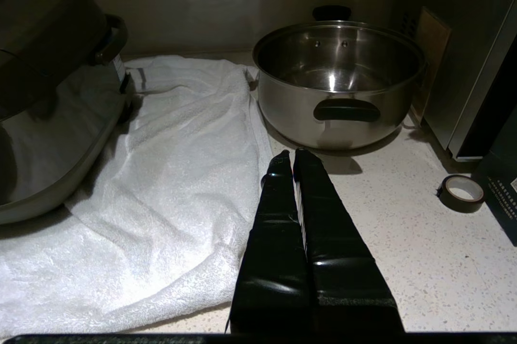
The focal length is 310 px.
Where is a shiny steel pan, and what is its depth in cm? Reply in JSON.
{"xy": [339, 81], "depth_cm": 55.6}
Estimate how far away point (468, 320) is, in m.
0.299
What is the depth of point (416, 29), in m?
0.507
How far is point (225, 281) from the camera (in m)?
0.294
